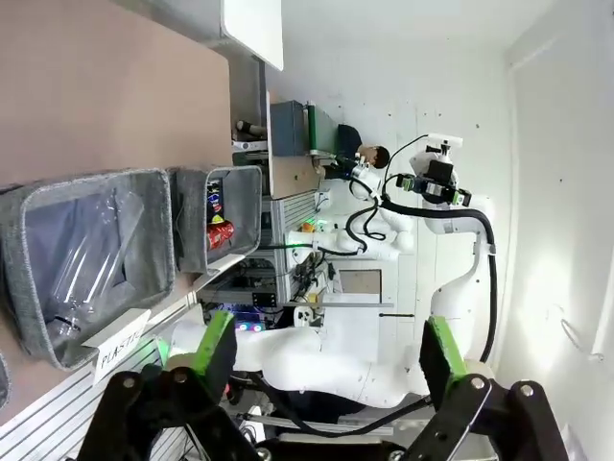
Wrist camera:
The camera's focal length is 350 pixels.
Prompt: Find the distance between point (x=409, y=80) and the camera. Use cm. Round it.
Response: 294 centimetres from the camera.

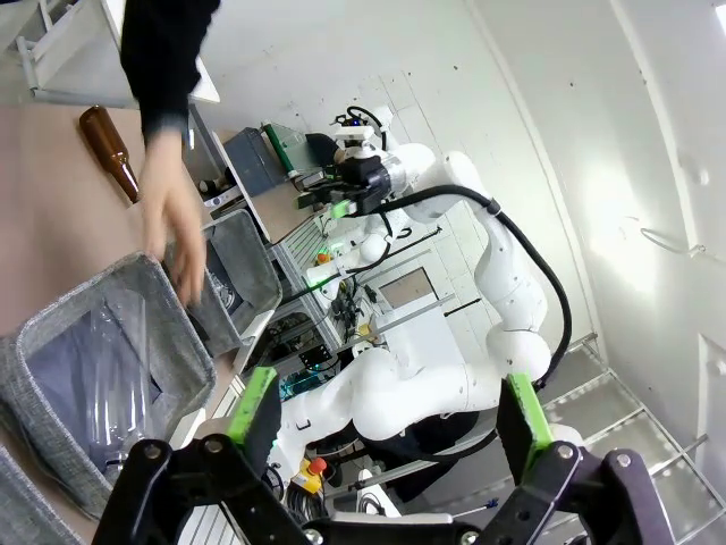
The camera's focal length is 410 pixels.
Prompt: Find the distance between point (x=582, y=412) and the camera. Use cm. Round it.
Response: 315 centimetres from the camera.

